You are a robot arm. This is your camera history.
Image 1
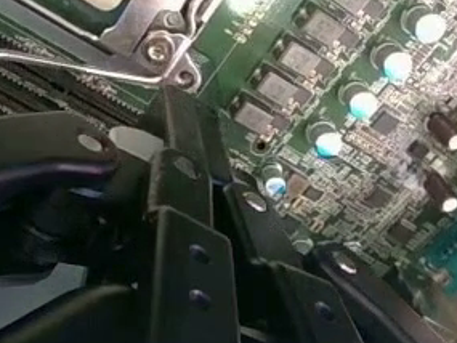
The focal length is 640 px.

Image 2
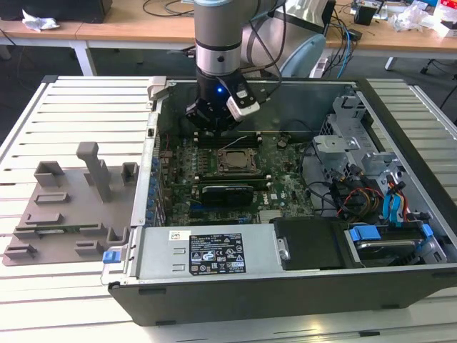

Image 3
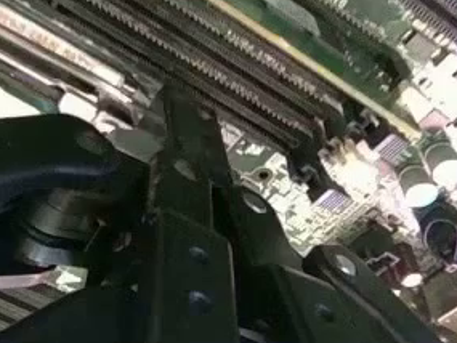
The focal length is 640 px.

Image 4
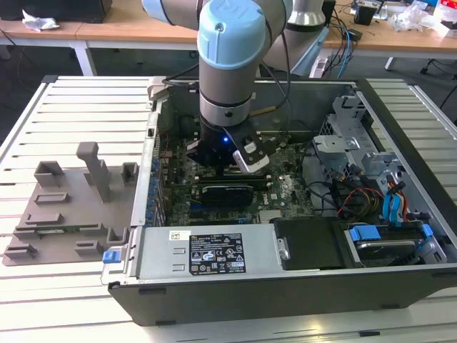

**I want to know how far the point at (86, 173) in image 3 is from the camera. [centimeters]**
Approximately 10.5 centimeters.

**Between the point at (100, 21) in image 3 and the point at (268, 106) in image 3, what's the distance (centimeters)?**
Approximately 4.9 centimeters.

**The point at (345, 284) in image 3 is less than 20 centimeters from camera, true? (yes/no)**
Yes.

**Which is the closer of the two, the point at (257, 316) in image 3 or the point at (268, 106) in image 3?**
The point at (257, 316) in image 3.

